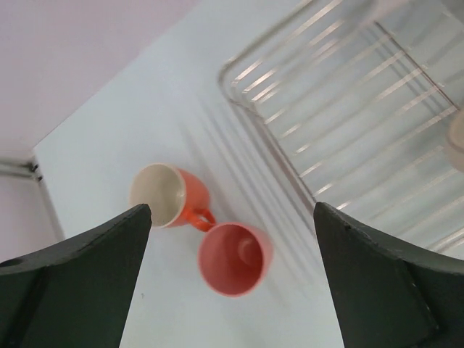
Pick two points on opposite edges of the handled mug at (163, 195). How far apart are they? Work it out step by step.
Physical size ≈ 11.2 cm
Endpoints: (129, 192), (209, 200)
Apparent size = sqrt((209 - 129)^2 + (200 - 192)^2) = 80 px
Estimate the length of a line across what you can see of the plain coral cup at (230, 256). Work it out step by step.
Physical size ≈ 7.8 cm
Endpoints: (228, 225), (234, 295)
Apparent size = sqrt((234 - 228)^2 + (295 - 225)^2) = 70 px
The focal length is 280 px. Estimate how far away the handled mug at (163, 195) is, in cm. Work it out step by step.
Depth = focal length * physical size / apparent size = 280 * 11.2 / 80 = 39.2 cm
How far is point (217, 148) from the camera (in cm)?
43.7
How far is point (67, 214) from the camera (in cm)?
51.8
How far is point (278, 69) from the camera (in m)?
0.420
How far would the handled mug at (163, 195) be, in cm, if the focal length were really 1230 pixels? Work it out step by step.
Depth = focal length * physical size / apparent size = 1230 * 11.2 / 80 = 172.2 cm
